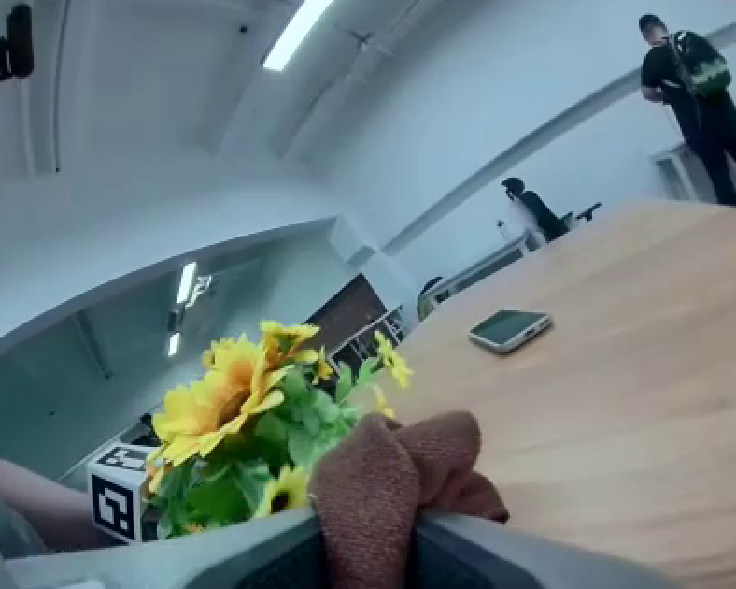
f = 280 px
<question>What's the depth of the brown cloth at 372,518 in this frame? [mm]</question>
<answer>The depth is 65 mm.</answer>
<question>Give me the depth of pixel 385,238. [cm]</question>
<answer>Looks like 362.3 cm.</answer>
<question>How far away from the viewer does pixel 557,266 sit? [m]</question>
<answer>Pixel 557,266 sits about 0.567 m away.</answer>
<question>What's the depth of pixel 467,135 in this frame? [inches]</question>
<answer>It's roughly 107.4 in from the lens.</answer>
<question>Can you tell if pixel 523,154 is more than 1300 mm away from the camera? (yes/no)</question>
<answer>Yes</answer>
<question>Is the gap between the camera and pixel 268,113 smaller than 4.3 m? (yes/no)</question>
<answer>Yes</answer>
